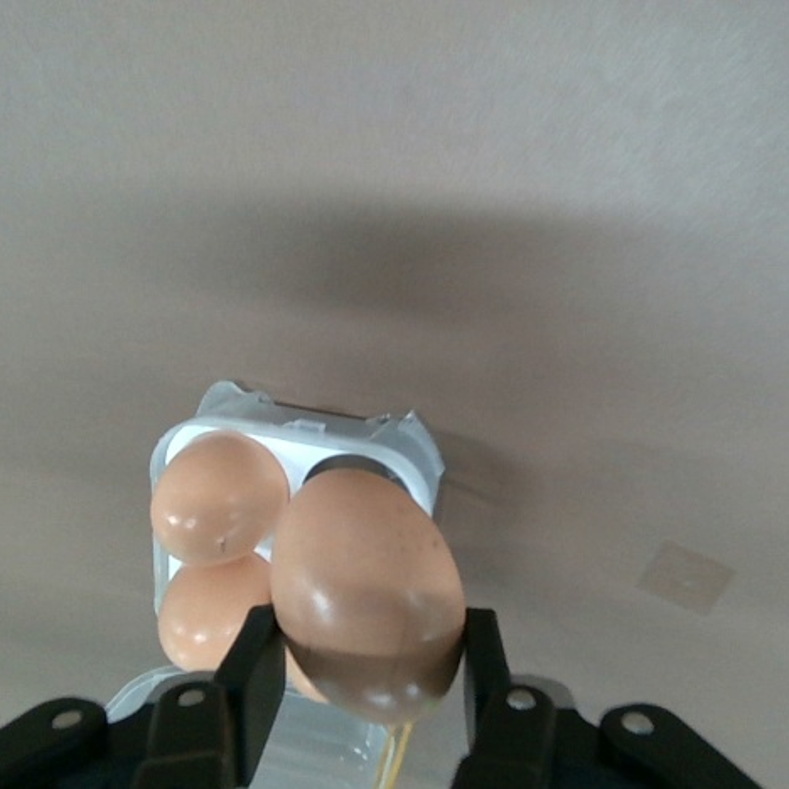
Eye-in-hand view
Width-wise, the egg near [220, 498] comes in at 4cm.
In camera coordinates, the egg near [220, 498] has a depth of 21cm.
